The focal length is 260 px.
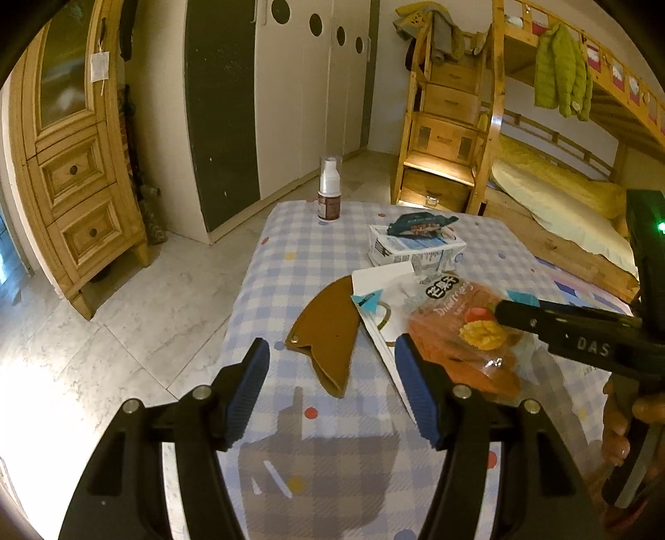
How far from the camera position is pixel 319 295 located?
247mm

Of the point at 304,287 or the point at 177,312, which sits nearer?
the point at 304,287

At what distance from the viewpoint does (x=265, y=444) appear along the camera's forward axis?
0.146 m

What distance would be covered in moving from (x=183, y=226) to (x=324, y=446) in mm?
1204

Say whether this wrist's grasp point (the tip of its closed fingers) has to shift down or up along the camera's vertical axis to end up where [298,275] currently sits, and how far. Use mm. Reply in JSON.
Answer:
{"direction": "up", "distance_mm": 41}

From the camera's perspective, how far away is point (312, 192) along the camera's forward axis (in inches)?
60.29

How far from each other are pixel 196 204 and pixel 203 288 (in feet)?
1.191

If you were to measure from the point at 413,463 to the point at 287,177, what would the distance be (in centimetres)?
152.0

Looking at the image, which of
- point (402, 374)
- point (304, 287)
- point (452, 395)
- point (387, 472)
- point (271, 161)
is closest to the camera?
point (452, 395)

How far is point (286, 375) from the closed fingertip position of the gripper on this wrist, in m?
0.079

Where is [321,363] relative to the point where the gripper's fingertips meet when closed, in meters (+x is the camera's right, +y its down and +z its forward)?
(-0.007, 0.025, 0.049)

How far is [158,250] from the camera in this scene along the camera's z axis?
1022 mm

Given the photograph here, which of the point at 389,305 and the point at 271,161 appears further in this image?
the point at 271,161

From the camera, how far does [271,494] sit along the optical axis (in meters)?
0.118

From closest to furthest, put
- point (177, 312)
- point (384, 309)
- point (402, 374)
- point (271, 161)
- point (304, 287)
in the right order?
1. point (402, 374)
2. point (384, 309)
3. point (304, 287)
4. point (177, 312)
5. point (271, 161)

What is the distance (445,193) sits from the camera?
1.343 m

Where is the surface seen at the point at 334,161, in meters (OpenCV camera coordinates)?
(0.004, -0.163, 0.325)

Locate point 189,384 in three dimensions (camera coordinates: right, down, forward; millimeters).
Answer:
(-391, 283, 586)

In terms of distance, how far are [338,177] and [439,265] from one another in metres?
0.183

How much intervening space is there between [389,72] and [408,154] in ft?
4.845

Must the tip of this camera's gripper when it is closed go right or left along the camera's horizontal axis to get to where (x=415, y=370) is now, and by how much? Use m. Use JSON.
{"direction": "right", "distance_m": 0.032}

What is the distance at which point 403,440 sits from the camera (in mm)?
150

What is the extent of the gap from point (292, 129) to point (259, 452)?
4.959 feet

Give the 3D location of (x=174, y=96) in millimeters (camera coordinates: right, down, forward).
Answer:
(-577, -677, 621)

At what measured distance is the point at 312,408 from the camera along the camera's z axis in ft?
0.557

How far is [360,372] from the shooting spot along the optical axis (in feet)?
0.638

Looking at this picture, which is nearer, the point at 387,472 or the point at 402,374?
the point at 402,374
